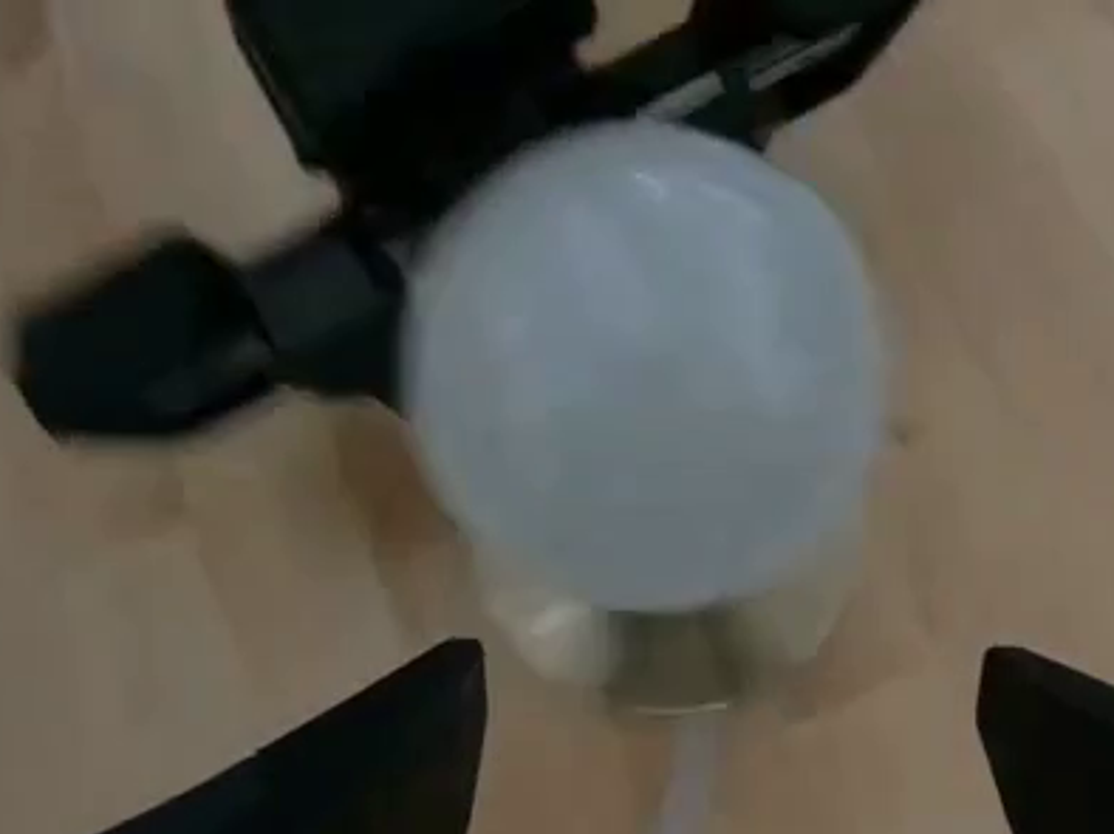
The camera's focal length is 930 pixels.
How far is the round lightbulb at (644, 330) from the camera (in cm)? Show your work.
Physical size ≈ 5.8 cm
Endpoints: (644, 122), (644, 609)
Apparent size = 609 - 122 = 487 px
Distance = focal length · physical size / apparent size = 930 · 5.8 / 487 = 11.1 cm
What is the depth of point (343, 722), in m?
0.08
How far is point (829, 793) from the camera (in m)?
0.23
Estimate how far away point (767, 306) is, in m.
0.11
